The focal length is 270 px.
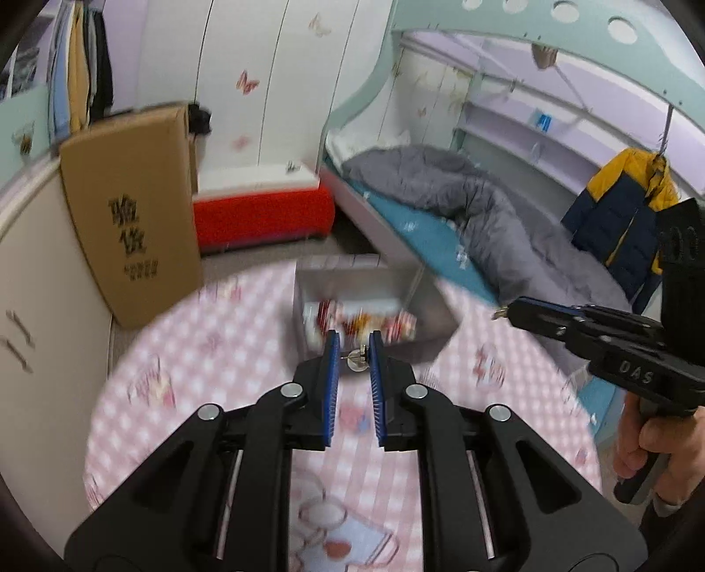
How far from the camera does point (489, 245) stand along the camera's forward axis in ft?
2.944

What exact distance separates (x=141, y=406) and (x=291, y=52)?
1.592m

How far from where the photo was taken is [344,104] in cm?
142.9

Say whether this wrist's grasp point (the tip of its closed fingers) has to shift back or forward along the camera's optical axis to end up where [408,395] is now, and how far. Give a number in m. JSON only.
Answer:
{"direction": "back", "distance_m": 0.053}

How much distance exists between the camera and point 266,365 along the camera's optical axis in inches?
9.48

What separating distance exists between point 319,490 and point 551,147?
79.58 inches

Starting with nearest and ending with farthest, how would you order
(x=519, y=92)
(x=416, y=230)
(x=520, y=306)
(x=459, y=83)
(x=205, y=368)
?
(x=520, y=306) < (x=205, y=368) < (x=416, y=230) < (x=519, y=92) < (x=459, y=83)

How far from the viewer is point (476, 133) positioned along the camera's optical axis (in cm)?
177.1

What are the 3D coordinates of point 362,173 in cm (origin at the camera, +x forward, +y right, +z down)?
(134.5, 3.9, -50.6)

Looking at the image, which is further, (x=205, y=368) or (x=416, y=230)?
(x=416, y=230)

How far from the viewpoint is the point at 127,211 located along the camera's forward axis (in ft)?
2.051

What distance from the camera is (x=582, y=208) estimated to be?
3.436 feet

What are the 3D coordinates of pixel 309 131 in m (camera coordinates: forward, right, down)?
(1.469, -0.273, -0.840)

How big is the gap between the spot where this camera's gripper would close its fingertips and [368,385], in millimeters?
141

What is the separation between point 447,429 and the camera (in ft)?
0.204

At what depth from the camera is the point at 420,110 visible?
1676 millimetres

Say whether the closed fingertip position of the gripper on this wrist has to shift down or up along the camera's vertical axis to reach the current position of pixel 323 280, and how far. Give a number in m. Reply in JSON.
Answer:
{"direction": "up", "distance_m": 0.026}

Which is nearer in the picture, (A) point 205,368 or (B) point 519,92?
(A) point 205,368

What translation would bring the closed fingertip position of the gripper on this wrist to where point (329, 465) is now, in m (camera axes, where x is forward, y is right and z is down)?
(0.050, -0.020, 0.124)

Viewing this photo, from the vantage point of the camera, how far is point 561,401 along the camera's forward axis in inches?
10.05

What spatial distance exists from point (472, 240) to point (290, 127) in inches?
46.00

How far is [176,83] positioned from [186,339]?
4.612 ft

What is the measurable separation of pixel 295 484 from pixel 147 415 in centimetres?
14.4

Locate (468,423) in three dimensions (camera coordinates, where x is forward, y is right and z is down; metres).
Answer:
(0.069, 0.035, 0.047)

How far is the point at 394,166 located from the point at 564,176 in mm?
1143

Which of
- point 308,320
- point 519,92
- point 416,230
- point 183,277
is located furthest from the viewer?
point 519,92

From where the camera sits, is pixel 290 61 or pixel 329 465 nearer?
pixel 329 465
